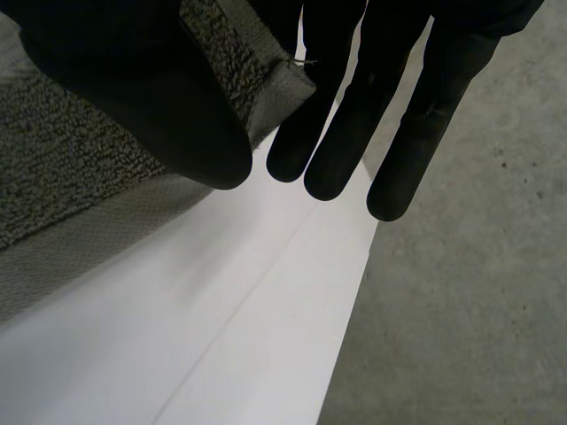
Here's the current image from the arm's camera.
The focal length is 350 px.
What's the depth to the surface at (319, 289) in cm?

36

How much distance lies between the surface at (450, 150) and the surface at (78, 405), point to point in cm?

60

Find the distance between the surface at (319, 289) and the surface at (384, 305). Report lengths in cm.

46

